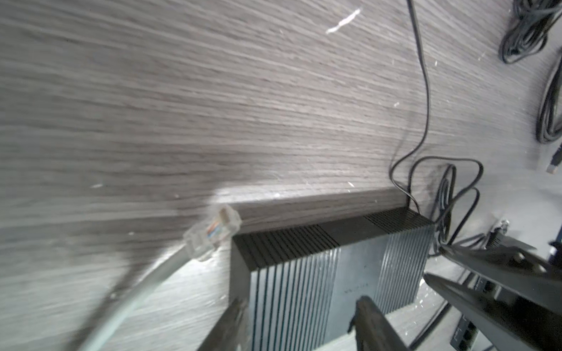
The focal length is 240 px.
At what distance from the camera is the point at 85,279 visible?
102 millimetres

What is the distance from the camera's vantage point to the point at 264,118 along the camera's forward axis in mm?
115

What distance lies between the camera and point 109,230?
0.330ft

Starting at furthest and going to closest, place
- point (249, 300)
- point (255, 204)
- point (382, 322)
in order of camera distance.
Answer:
point (255, 204)
point (249, 300)
point (382, 322)

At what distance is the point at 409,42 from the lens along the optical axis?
0.466 ft

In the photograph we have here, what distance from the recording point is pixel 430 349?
305 mm

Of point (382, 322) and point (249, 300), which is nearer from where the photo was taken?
point (382, 322)

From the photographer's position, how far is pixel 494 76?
194 mm

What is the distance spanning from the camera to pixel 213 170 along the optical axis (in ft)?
0.366

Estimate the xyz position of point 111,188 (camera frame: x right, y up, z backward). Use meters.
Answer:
(-0.064, -0.005, -0.097)

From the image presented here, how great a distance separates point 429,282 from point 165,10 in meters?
0.225

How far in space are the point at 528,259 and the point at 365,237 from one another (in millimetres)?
148

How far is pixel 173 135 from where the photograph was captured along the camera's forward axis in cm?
10.1

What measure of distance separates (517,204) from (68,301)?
1.528 feet

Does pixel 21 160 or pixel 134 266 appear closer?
pixel 21 160

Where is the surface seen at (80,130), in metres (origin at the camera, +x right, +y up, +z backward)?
(-0.068, 0.015, -0.088)

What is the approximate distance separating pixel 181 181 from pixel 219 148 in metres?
0.021

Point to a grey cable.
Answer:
(141, 289)

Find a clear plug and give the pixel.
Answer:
[213, 230]
